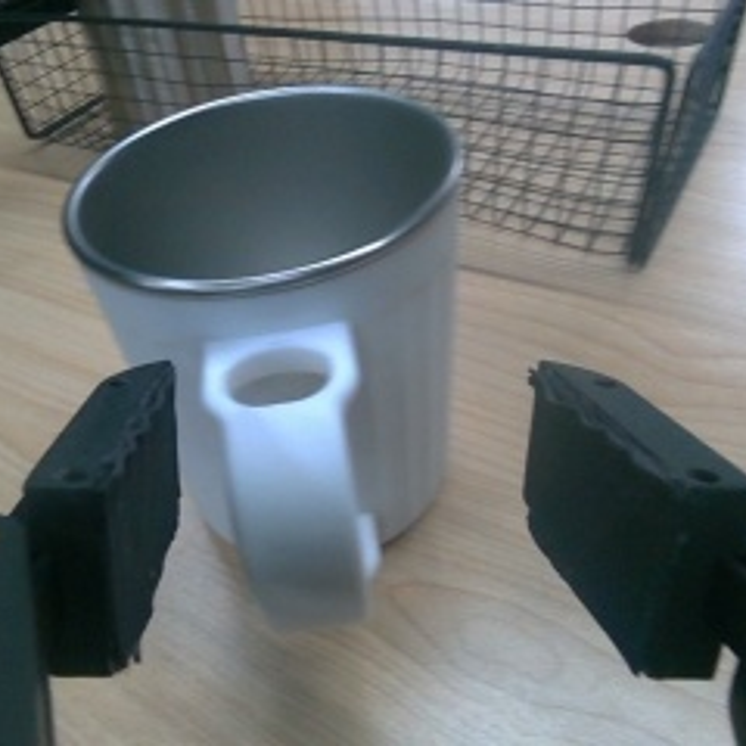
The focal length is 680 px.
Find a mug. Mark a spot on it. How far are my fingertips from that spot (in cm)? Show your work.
Where the fingertips would meet: pixel (350, 411), depth ≈ 11.2 cm
Mug: pixel (262, 212), depth ≈ 18.6 cm
Forward = object depth - fingertip depth = 18.6 - 11.2 = 7.4 cm
Right of the fingertips ≈ -1.8 cm
Down from the fingertips ≈ -5.0 cm
Distance = √(forward² + right² + down²) = √(7.4² + (-1.8)² + (-5.0)²) = 9.1 cm
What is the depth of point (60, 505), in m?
0.068
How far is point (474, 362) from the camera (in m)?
0.237
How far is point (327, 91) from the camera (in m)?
0.169
